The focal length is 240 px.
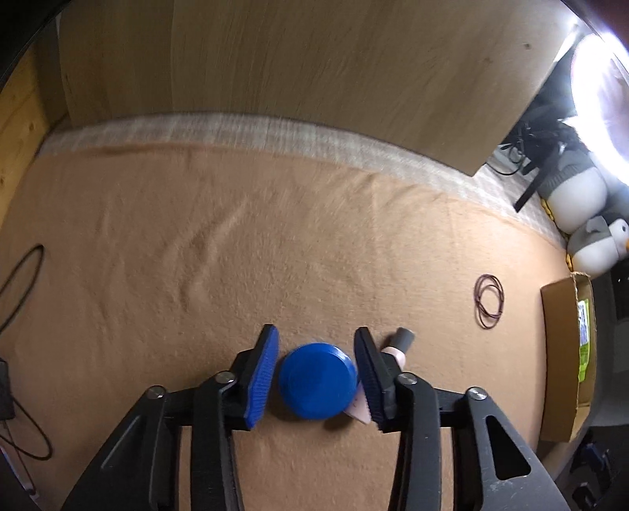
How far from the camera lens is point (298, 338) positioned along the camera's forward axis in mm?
165

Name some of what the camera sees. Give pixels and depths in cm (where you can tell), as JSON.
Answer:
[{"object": "small pink tube", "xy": [398, 357]}, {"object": "round blue lid", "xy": [317, 379], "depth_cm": 14.6}]

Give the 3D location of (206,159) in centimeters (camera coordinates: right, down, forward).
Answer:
(-9.7, -9.8, 18.9)

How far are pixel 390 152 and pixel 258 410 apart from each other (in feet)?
0.897

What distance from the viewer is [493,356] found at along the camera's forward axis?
0.203 metres

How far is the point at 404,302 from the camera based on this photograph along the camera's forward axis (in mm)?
193

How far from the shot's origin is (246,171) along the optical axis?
0.637 ft

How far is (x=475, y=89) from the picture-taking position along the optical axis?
0.159 metres

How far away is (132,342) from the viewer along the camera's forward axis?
5.26 inches

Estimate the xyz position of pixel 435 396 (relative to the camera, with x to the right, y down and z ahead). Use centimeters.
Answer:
(3.9, 4.1, 6.3)

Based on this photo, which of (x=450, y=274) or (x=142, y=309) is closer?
(x=142, y=309)

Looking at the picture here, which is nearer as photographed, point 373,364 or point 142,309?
point 373,364

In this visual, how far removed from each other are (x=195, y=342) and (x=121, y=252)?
96mm

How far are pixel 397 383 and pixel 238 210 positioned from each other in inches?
6.43

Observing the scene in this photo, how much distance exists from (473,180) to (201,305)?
14.58 inches

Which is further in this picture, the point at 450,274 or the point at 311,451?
the point at 450,274

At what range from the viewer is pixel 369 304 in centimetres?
18.5

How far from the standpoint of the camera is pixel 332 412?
141 millimetres
